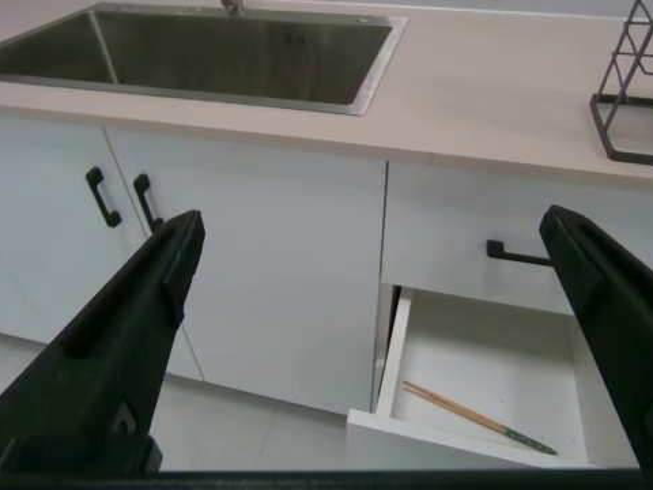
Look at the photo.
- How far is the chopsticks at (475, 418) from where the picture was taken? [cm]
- 68.2 centimetres.
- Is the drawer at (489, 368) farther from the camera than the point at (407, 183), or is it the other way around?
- The drawer at (489, 368).
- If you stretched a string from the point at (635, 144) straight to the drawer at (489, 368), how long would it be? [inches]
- 16.6 inches.
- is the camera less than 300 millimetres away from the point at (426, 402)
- No.
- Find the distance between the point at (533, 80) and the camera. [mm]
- 646 millimetres.
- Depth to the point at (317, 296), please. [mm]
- 718 millimetres.
